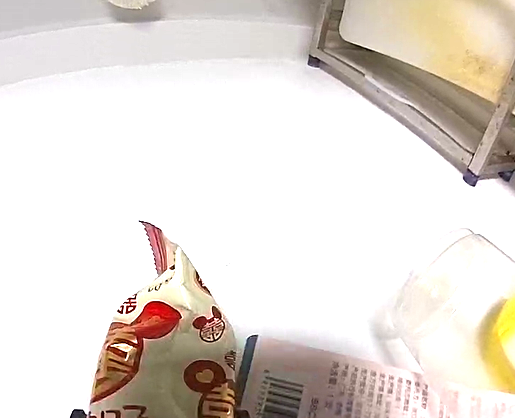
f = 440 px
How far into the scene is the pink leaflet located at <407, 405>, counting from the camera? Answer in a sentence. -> The camera is 13.3 cm from the pink leaflet located at <407, 405>.
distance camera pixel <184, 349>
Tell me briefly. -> Estimated at 11.1 cm.
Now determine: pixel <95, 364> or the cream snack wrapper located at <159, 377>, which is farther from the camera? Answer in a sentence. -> Pixel <95, 364> is the more distant one.
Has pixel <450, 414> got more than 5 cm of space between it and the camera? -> Yes.
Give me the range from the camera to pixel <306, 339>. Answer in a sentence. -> I'd estimate 16.5 cm.
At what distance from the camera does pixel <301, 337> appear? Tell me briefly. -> Estimated at 16.5 cm.
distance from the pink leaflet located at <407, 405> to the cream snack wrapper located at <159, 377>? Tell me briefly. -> 8.7 cm
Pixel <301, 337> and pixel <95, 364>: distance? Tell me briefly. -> Looks like 8.0 cm.
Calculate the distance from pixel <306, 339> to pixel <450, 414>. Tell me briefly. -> About 6.4 cm.
